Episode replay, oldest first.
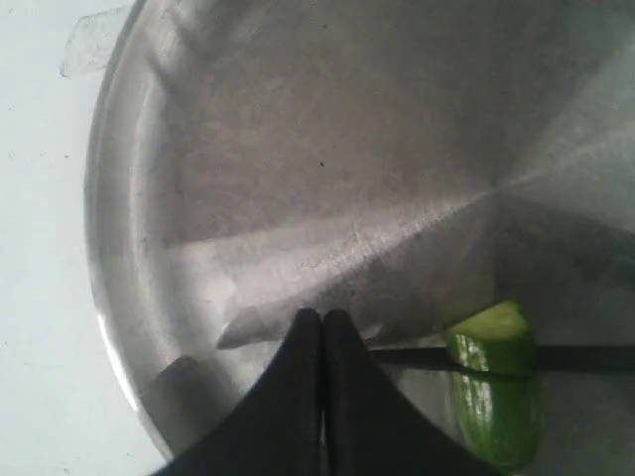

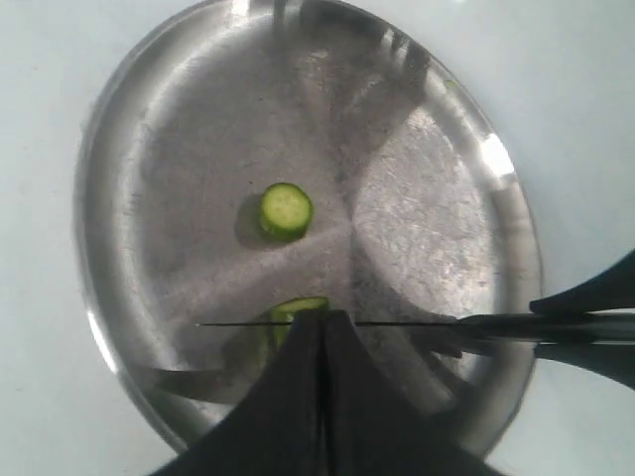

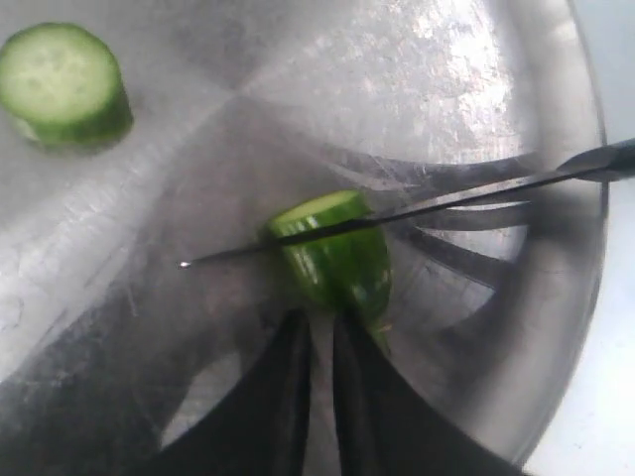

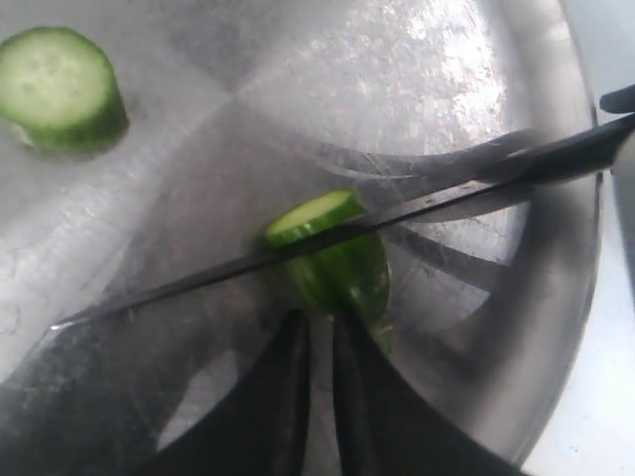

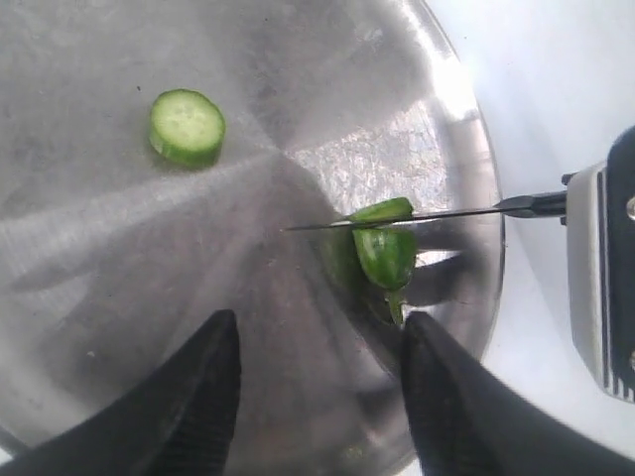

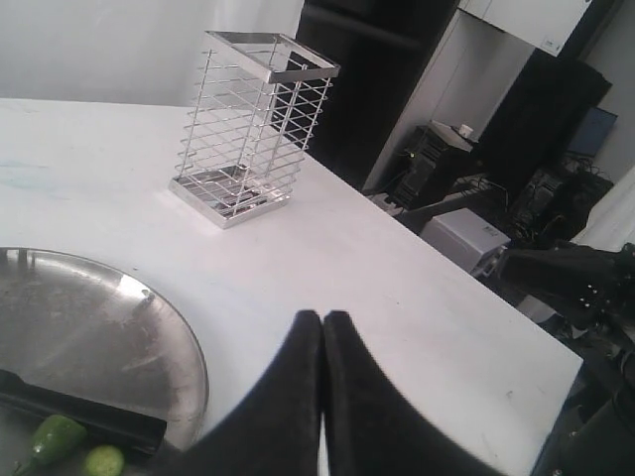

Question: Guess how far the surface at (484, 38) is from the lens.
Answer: Maybe 238.9 centimetres.

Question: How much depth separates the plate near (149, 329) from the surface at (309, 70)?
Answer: The surface at (309, 70) is 11.8 centimetres farther back.

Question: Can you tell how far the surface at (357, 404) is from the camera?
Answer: Its depth is about 7.6 centimetres.

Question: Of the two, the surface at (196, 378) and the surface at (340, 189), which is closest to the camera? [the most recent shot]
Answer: I'd say the surface at (196, 378).

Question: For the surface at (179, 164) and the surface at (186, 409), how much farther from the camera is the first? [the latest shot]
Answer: The surface at (179, 164) sits 35.9 centimetres further back.

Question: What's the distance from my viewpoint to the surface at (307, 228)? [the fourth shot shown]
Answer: About 11.9 centimetres.

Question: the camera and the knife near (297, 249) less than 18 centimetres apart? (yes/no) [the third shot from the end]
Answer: yes

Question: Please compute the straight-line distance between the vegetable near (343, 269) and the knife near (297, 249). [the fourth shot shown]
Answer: About 1.2 centimetres, straight-line.

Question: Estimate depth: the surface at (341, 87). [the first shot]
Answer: Maybe 16.4 centimetres.

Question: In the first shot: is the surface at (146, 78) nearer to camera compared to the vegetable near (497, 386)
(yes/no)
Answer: no

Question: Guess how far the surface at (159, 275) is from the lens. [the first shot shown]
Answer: I'd say 15.9 centimetres.

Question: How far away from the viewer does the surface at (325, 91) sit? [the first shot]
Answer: Around 16.5 centimetres.

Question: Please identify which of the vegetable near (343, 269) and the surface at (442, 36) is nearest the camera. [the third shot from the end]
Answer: Going with the vegetable near (343, 269).

